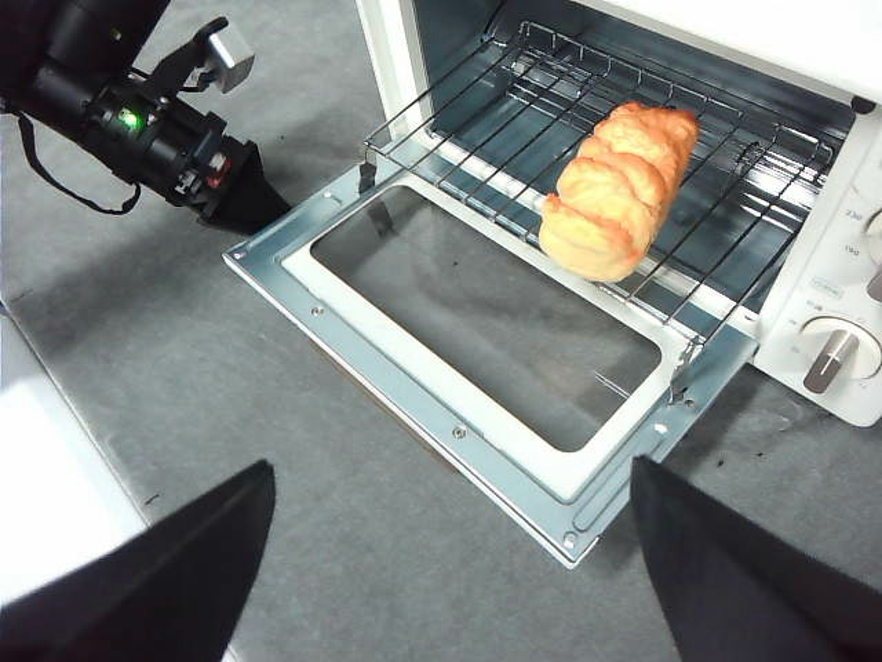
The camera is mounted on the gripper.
Operator: How far would my fingertips travel in a straight line to get to the oven near <538, 375>? Measure in millimetres. Just the number.
Robot: 272
Operator: Would a move to the left bring the gripper in line with the lumpy golden-orange bread near <604, 217>? True or false?
Robot: false
Operator: The lumpy golden-orange bread near <604, 217>: still ahead of the fingertips after they advance 500 mm in the direction they face? True or false?
Robot: false
